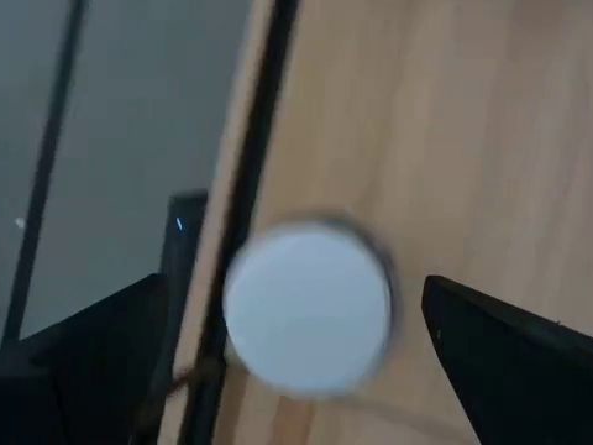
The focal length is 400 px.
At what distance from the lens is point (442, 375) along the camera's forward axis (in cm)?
21.7

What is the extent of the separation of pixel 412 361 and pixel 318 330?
0.407 ft

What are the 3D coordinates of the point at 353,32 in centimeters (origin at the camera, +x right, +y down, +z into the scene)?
(3.3, -11.0, 23.5)

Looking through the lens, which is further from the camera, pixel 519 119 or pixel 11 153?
pixel 11 153

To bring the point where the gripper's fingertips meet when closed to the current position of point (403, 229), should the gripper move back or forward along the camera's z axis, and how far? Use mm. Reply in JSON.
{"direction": "forward", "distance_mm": 115}

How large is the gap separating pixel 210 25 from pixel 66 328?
1.348 metres

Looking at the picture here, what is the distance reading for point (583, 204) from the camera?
0.208 metres

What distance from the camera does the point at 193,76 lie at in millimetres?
1237

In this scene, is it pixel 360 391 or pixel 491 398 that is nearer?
pixel 491 398

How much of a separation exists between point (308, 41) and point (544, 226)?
0.540ft

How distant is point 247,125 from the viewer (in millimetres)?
269

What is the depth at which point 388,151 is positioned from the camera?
0.228m

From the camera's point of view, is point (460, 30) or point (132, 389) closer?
point (132, 389)

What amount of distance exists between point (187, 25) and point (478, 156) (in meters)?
1.268

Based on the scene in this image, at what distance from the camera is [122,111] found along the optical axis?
127.8cm

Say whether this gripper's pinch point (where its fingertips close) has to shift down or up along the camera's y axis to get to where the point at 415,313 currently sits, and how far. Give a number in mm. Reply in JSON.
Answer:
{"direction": "down", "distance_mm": 29}

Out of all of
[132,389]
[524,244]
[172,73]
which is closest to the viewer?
[132,389]

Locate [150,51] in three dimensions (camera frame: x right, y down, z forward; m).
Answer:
(-0.477, -0.557, 1.270)

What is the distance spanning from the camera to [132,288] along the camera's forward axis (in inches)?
3.53

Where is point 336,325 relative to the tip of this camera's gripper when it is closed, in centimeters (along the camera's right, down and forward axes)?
(0.9, 1.0, 0.9)

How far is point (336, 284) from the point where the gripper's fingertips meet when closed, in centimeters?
1.4

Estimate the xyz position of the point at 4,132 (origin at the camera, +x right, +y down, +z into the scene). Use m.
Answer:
(-1.057, -0.325, 1.367)

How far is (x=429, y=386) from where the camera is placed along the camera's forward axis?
0.715 feet

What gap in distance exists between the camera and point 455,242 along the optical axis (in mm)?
219

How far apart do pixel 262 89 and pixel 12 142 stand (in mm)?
1490

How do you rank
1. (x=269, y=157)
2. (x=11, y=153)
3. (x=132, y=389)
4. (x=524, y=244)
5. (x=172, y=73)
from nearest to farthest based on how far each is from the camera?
1. (x=132, y=389)
2. (x=524, y=244)
3. (x=269, y=157)
4. (x=172, y=73)
5. (x=11, y=153)

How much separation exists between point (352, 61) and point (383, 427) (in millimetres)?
231
